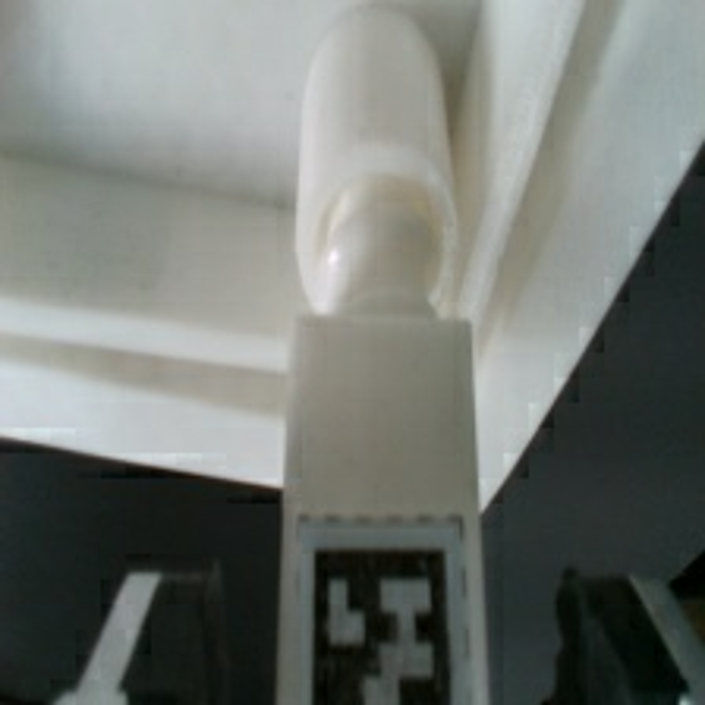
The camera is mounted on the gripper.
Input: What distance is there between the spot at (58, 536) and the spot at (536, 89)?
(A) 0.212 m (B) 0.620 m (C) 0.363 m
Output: A
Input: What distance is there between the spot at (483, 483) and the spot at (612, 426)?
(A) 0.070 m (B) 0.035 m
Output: A
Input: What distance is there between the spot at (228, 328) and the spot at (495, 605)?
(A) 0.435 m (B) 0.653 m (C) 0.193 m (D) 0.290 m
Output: C
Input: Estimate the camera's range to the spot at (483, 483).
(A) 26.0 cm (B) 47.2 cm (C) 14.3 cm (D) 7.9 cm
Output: C
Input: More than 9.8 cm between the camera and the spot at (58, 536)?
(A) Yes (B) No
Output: A
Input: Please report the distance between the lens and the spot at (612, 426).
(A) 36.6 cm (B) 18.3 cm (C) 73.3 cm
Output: B
